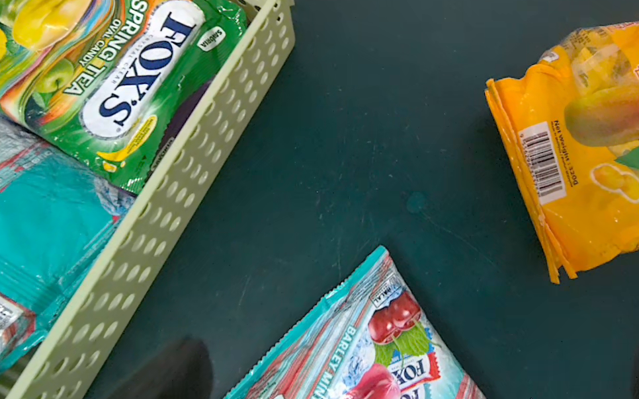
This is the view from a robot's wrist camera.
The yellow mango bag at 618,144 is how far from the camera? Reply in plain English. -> Along the camera's viewing axis, the yellow mango bag at 618,144 is 10.6 inches out.
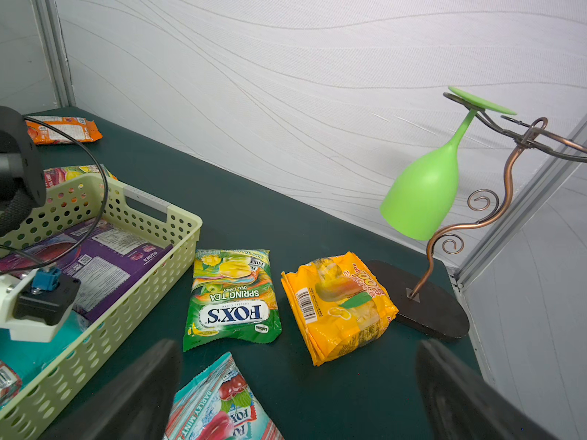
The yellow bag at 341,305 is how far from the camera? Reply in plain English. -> Along the camera's viewing axis, the yellow bag at 341,305 is 15.2 inches out.
